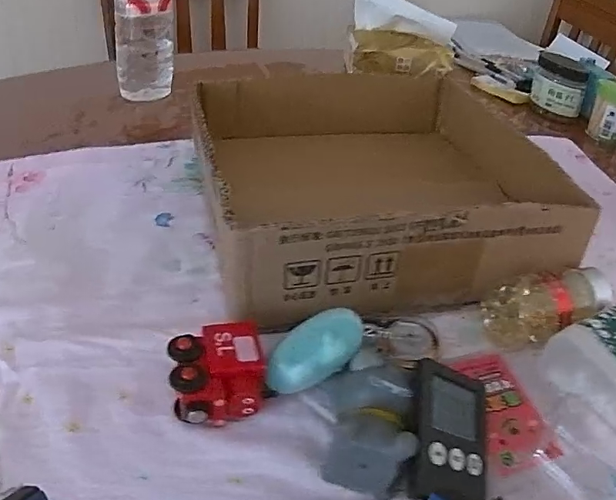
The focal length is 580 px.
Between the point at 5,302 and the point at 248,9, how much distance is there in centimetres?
113.7

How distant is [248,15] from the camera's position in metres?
1.297

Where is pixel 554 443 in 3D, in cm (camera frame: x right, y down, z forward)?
(13.8, 9.9, 28.2)

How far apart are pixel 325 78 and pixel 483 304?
0.856 feet

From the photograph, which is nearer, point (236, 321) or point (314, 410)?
point (314, 410)

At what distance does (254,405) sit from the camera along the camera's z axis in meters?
0.279

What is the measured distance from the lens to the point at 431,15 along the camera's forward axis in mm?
636

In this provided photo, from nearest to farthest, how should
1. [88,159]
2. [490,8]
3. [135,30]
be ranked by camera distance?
[88,159]
[135,30]
[490,8]

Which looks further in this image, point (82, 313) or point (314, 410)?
point (82, 313)

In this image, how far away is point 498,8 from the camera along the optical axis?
1.550 m

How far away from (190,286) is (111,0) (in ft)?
3.495

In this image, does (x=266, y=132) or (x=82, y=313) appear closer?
(x=82, y=313)

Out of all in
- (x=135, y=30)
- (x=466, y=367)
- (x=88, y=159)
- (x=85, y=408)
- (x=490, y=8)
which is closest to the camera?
(x=85, y=408)

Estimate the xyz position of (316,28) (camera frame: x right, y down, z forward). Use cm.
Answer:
(3.5, -58.9, 144.3)

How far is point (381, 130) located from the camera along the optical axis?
55.5cm

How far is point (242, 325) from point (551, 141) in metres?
0.488

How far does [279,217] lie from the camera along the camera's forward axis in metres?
0.411

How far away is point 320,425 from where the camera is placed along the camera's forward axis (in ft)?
0.940

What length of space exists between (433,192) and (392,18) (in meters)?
0.317

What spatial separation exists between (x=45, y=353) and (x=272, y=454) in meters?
0.145

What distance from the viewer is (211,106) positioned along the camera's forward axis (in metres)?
0.492

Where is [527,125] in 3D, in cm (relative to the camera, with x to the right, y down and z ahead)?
(27.1, -16.1, 66.5)

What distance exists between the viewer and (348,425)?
24.2cm
